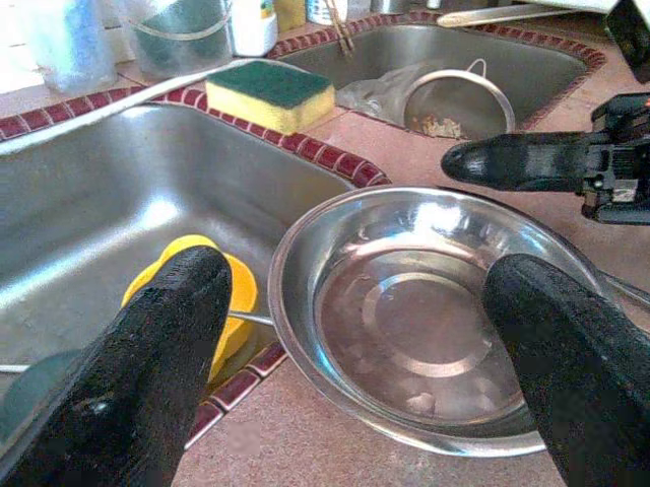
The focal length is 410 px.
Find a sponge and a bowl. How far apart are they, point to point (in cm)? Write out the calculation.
Sponge: at (282, 98), depth ~ 33.3 cm
Bowl: at (378, 274), depth ~ 21.8 cm
Offset across the image ~ 14.8 cm
Depth offset = 33.3 - 21.8 = 11.5 cm
Total distance = sqrt(offset across the image**2 + depth offset**2) = sqrt(14.8**2 + 11.5**2) = 18.7 cm
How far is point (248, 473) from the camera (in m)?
0.14
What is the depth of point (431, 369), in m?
0.18
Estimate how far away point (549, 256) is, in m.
0.20
